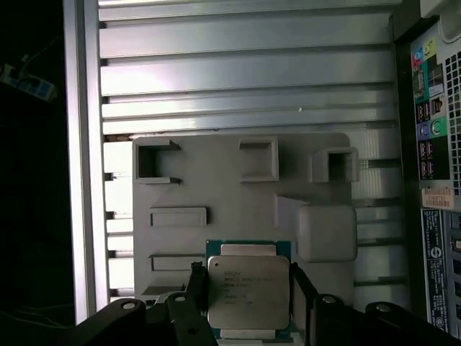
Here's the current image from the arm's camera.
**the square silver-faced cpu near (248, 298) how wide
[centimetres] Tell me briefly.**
The breadth of the square silver-faced cpu near (248, 298) is about 4.1 centimeters.

